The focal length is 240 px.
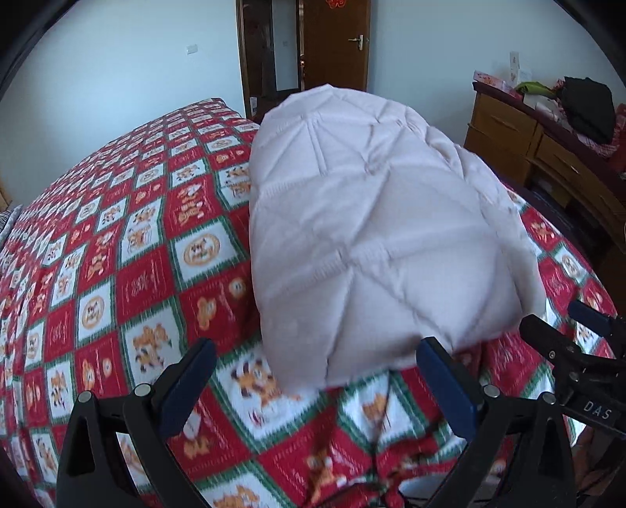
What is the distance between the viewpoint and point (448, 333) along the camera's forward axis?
110mm

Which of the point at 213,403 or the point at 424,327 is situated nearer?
the point at 424,327

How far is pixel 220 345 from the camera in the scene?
201 mm

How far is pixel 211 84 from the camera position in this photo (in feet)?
5.055

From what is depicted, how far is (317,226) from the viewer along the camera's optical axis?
140 millimetres

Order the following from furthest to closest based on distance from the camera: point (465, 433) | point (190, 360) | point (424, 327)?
point (424, 327) > point (190, 360) > point (465, 433)

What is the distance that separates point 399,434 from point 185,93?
243.0 cm

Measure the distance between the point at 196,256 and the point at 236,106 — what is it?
2.282m

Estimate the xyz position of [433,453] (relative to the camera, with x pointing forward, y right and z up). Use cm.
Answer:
(12.2, 8.6, -13.5)

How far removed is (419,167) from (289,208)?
0.103m

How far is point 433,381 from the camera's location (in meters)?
0.087

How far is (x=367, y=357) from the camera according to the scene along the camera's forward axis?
4.62 inches

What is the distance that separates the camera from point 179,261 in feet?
0.853

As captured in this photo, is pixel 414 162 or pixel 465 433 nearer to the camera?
pixel 465 433

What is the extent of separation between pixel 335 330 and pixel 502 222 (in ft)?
0.499

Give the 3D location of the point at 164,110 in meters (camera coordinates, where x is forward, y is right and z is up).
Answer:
(1.441, -1.313, 1.379)

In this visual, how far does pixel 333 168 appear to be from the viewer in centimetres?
16.5
